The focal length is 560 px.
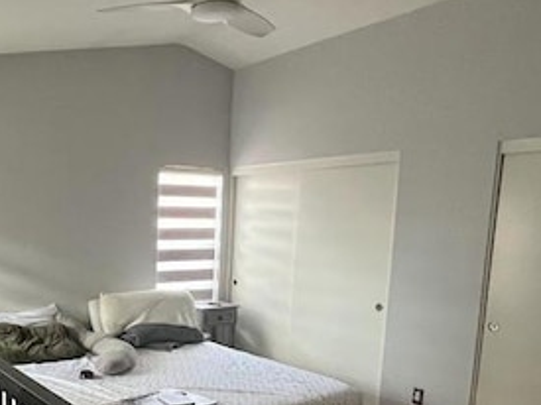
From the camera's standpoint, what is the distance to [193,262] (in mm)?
5506

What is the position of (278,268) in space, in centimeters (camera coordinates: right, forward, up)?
(4, 522, -62)

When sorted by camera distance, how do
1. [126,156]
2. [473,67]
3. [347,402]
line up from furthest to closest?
[126,156], [473,67], [347,402]

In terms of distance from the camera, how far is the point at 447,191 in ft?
13.6

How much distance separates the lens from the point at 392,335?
14.2ft

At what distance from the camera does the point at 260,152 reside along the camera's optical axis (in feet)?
17.7

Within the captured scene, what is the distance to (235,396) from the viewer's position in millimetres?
3228

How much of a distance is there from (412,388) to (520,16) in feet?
7.87

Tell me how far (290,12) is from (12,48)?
210 cm

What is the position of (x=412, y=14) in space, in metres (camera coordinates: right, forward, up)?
(0.87, 4.45, 1.21)

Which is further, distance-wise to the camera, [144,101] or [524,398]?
[144,101]

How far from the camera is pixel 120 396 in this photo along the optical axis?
3.04 meters

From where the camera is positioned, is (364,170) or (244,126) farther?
(244,126)

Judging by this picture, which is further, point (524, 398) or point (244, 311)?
point (244, 311)

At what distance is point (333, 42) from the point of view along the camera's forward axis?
492 cm

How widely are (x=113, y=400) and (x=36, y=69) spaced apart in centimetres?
284

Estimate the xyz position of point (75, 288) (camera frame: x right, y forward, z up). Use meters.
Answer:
(-1.68, 4.56, -0.73)

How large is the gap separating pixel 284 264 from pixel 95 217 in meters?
1.74

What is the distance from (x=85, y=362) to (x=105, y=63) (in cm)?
258

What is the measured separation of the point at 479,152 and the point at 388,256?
906 mm

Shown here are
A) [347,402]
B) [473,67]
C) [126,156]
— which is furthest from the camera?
[126,156]

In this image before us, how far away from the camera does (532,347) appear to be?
3.68 metres

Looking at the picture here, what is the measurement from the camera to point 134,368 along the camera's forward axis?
3.59 m
